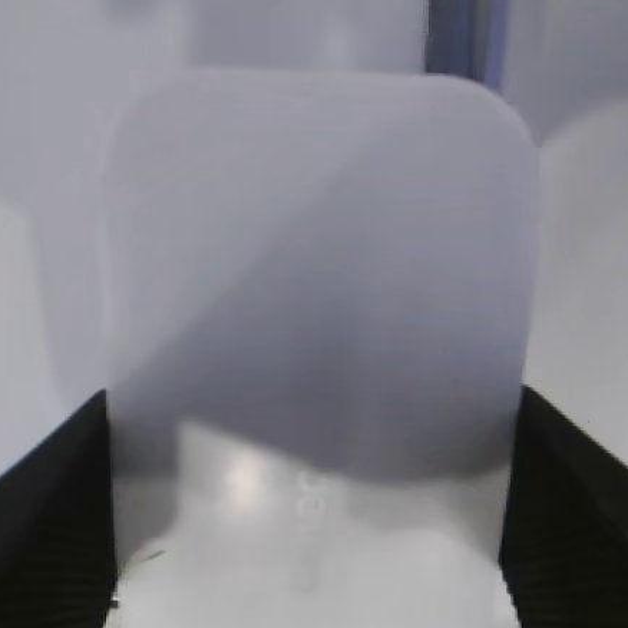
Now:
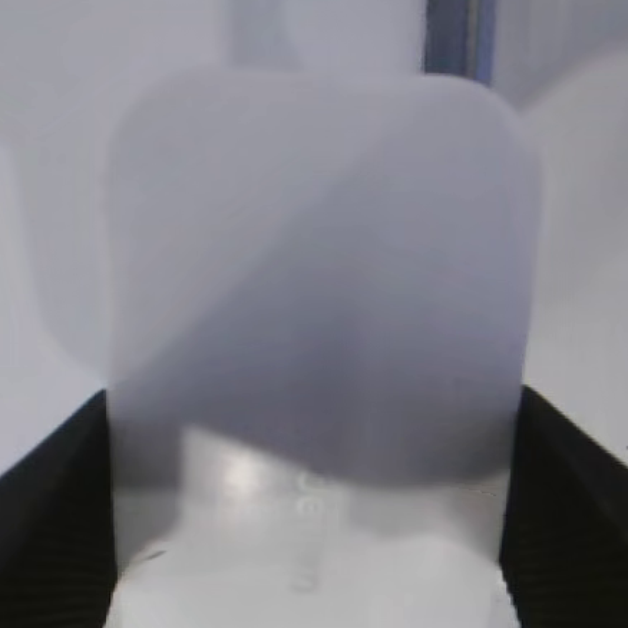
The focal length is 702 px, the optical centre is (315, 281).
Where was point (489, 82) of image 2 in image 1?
[494, 89]
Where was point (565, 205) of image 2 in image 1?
[575, 225]
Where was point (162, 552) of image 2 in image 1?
moved
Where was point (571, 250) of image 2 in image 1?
[580, 274]
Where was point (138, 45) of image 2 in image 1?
[100, 42]
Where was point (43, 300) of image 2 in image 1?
out of view
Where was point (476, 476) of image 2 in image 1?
moved
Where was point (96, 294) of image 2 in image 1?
[55, 320]
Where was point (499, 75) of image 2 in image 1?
[505, 81]
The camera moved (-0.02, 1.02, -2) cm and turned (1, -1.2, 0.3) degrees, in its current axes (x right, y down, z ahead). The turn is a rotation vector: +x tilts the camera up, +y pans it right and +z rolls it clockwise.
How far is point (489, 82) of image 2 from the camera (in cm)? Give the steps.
Match in image 1: (494, 89)
Lens distortion: small
Without the rotation = (494, 89) rotated by (-1, 1.2, -0.3) degrees = (508, 100)
Disparity in x = 508 - 489 = 19 px
Pixels from centre = 508 - 315 = 193 px
Depth = (focal length * move right - pixels from centre * move ahead) / disparity = (702 * (-0.02) - 193 * (-2)) / 19 = (-14.04 - (-386)) / 19 = 371.96 / 19 = 19.6 cm
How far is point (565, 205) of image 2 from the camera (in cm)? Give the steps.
Match in image 1: (575, 225)
Lens distortion: small
Without the rotation = (575, 225) rotated by (-1, 1.2, -0.3) degrees = (591, 236)
Disparity in y = 236 - 205 = 31 px
Pixels from centre = 236 - 281 = -45 px
Depth = (focal length * move down - pixels from centre * move ahead) / disparity = (702 * 1.02 - (-45) * (-2)) / 31 = (716.04 - 90) / 31 = 626.04 / 31 = 20.2 cm
